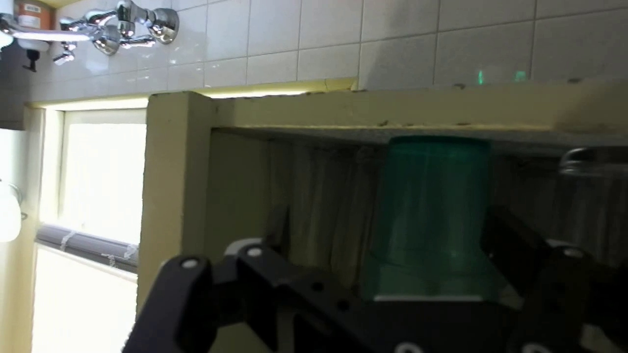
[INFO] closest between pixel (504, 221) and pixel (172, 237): Pixel (504, 221)
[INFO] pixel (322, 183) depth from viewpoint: 35.1 centimeters
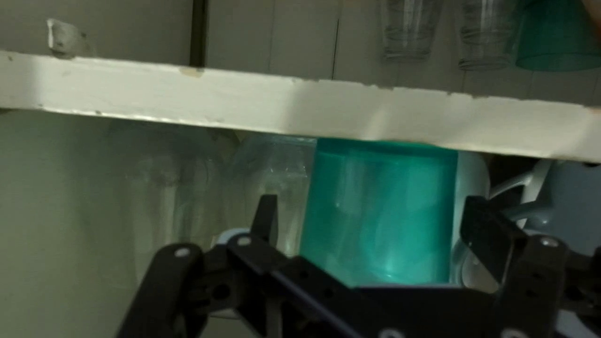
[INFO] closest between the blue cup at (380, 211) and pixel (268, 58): The blue cup at (380, 211)
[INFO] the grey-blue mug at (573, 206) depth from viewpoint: 17.6 centimeters
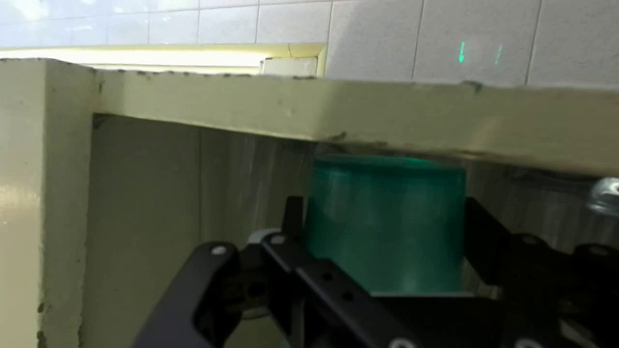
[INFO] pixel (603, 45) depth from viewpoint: 31.4 centimeters
